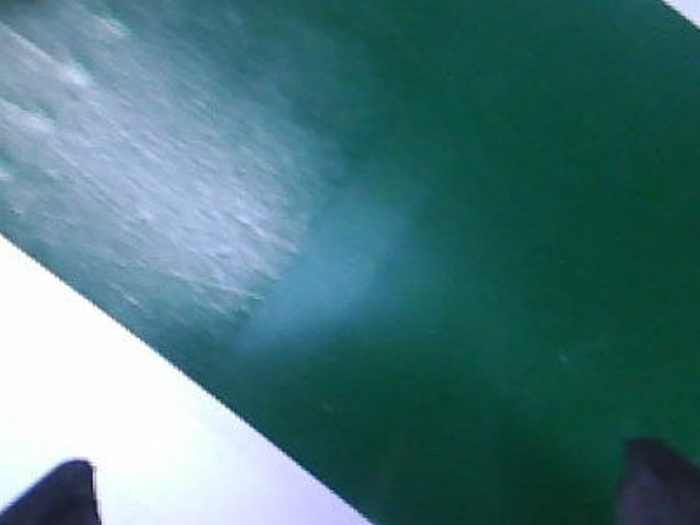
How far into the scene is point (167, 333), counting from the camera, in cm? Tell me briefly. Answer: From where the picture was taken, point (167, 333) is about 20.5 cm away.
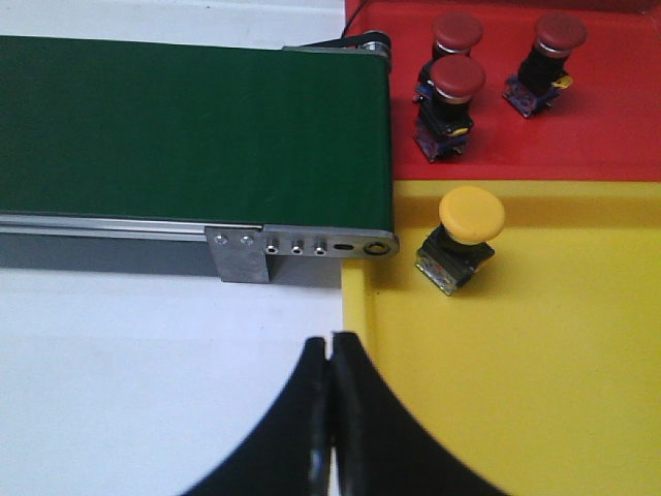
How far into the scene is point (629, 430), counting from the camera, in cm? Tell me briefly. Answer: From where the picture was taken, point (629, 430) is about 30.7 cm away.
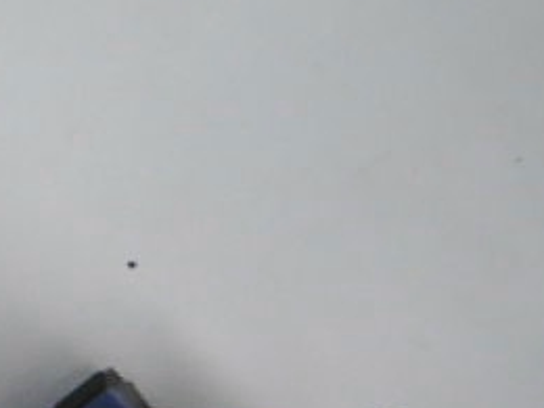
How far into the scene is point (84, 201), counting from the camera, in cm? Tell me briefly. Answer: From where the picture was taken, point (84, 201) is about 17.6 cm away.
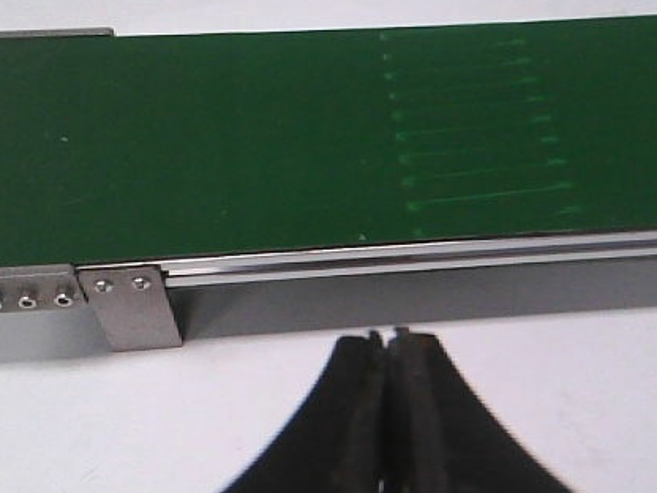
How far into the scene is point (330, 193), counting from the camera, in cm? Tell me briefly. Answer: From where the picture was taken, point (330, 193) is about 35.9 cm away.
